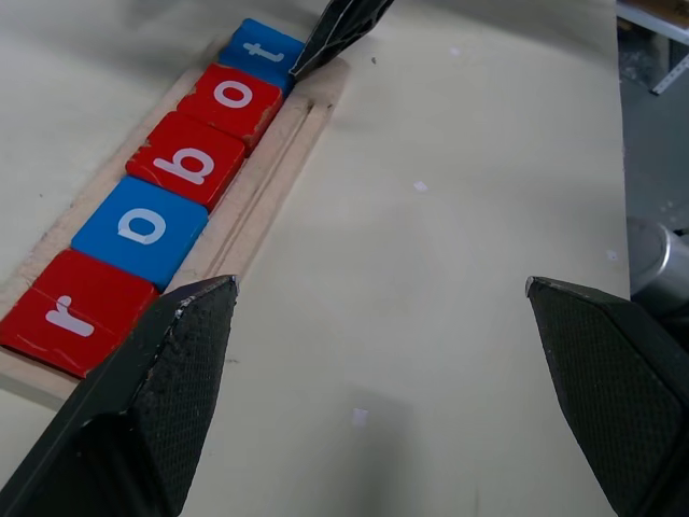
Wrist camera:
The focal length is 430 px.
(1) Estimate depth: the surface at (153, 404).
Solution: Depth: 2.4 inches.
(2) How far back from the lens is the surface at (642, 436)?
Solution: Around 2.5 inches.
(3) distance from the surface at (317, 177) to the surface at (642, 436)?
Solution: The distance is about 5.2 inches.
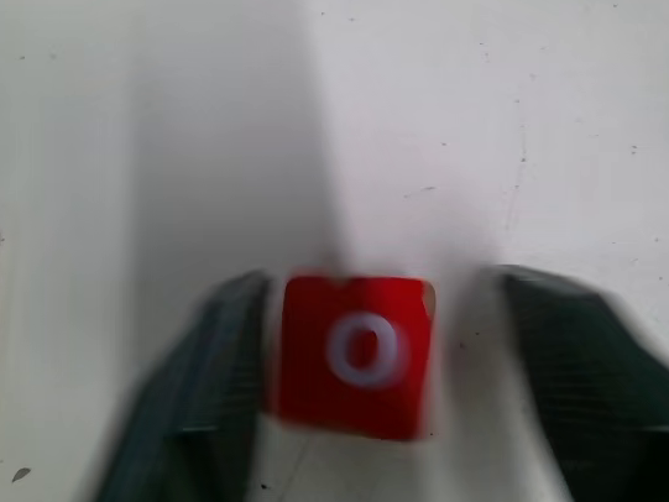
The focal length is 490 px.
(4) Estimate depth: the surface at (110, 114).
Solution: Depth: 5.4 inches.
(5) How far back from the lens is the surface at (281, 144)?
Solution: Around 5.0 inches.
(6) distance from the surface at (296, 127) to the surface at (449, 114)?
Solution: The distance is about 1.5 inches.
